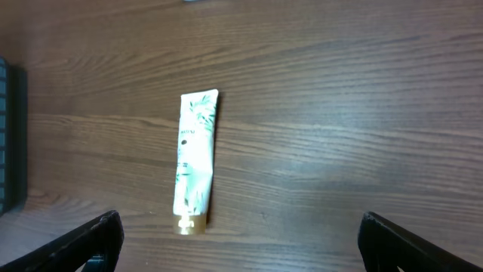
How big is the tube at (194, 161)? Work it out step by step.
Actual size ≈ 20.9 cm
Endpoints: (189, 234), (200, 92)
Size in the image = √((200 - 189)² + (234 - 92)²) = 142 px
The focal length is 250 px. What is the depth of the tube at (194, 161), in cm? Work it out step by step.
Depth = focal length × actual size / size in the image = 250 × 20.9 / 142 = 36.8 cm
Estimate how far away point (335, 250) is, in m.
0.32
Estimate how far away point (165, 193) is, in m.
0.41
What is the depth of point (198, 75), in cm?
41.0
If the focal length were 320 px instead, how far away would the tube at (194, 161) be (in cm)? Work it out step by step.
Depth = focal length × actual size / size in the image = 320 × 20.9 / 142 = 47.1 cm
